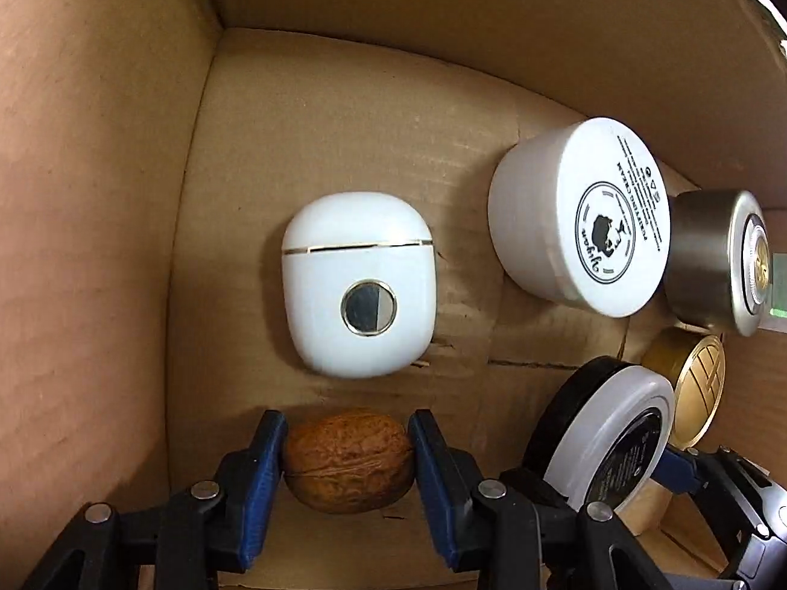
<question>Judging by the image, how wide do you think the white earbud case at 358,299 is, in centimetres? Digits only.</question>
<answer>4.3</answer>
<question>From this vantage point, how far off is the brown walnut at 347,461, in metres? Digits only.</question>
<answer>0.093</answer>
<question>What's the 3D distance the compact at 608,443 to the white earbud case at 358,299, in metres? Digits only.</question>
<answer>0.089</answer>
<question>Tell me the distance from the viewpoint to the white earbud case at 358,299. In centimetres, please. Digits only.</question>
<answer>9.9</answer>
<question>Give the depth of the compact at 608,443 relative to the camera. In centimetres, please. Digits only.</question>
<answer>8.8</answer>
